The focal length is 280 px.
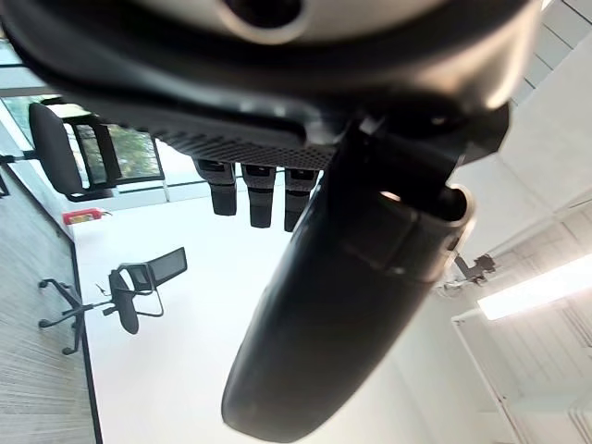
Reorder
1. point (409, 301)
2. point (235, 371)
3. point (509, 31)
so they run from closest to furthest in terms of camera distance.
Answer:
point (509, 31) < point (409, 301) < point (235, 371)

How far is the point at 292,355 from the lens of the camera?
7.0 cm

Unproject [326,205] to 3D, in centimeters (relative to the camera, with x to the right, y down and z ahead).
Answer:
(0.4, -0.6, 6.1)

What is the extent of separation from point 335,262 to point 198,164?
7.4 centimetres

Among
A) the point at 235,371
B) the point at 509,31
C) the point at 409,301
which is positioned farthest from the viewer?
the point at 235,371

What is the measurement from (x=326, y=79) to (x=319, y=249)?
3.3 centimetres

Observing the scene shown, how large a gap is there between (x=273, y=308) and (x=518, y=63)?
69 millimetres

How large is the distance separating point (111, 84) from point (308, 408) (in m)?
0.087

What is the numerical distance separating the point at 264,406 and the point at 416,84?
0.287 feet

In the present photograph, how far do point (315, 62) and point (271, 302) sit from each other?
0.171 ft

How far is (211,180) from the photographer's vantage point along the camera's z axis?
0.121 meters

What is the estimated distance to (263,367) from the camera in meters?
0.075

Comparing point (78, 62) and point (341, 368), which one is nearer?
point (78, 62)

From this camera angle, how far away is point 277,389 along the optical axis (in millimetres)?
77

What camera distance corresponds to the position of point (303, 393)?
7.5cm

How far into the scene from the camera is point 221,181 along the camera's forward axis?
0.124 meters

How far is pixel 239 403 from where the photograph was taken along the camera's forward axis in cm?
8.4

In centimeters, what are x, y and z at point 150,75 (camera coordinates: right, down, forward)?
(-2.7, -2.7, 4.8)

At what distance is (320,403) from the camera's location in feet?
0.252

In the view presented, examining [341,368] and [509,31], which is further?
[341,368]

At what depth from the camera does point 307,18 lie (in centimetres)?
4.3

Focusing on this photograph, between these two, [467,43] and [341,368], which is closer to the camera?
[467,43]

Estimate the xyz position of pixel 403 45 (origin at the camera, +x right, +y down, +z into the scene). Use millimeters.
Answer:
(16, -30, 45)
